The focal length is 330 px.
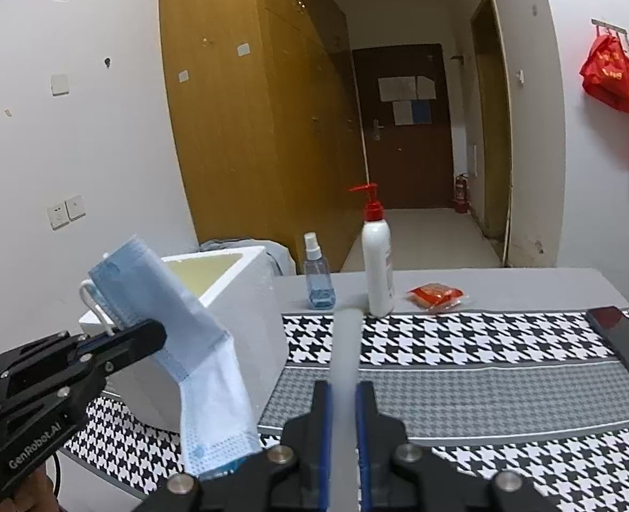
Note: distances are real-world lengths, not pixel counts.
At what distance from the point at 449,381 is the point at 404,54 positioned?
12.788 feet

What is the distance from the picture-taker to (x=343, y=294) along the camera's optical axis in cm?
57.4

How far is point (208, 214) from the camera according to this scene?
1.715m

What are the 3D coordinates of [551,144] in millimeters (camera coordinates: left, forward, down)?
(-1037, 1127, -551)

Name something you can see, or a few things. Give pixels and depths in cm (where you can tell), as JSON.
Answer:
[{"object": "translucent plastic sleeve", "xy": [345, 402], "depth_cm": 11.1}, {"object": "houndstooth cloth", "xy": [529, 386], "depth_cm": 29.4}, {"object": "phone", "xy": [627, 335]}, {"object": "pump bottle", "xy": [378, 268], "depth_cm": 45.9}, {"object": "small spray bottle", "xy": [316, 284], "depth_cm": 53.2}, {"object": "red packet", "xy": [436, 296], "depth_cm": 47.3}]

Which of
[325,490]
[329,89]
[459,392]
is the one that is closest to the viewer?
[325,490]

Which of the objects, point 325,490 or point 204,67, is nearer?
point 325,490

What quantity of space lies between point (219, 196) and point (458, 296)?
4.705ft

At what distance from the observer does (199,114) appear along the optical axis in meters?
1.494

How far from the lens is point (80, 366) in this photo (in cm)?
12.1

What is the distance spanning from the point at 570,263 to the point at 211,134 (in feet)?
5.950

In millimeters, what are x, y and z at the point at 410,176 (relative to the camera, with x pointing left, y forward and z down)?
(-1122, 3740, -972)

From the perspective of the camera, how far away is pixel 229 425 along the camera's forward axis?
0.431 feet

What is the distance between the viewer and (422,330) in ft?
1.430

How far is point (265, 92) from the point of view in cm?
137.3

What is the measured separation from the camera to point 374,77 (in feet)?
11.141

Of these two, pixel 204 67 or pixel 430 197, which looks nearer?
pixel 204 67

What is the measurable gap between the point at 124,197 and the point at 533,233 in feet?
6.669
